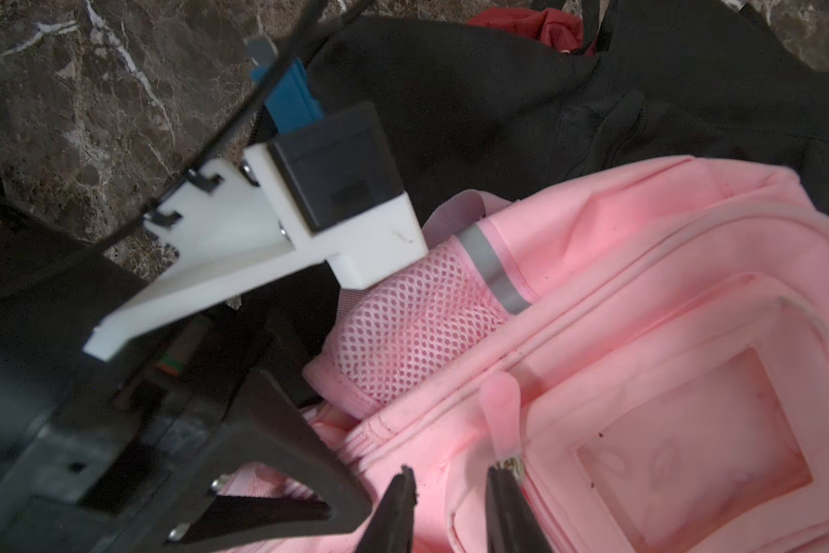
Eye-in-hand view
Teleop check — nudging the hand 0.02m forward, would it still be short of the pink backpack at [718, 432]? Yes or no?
Yes
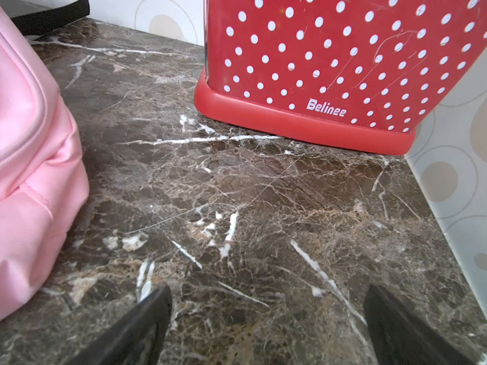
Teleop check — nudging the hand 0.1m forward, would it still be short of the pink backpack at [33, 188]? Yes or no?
No
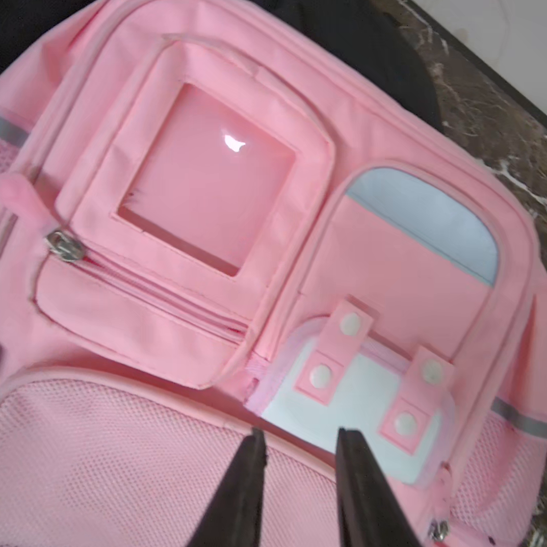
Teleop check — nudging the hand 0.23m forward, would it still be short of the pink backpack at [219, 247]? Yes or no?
No
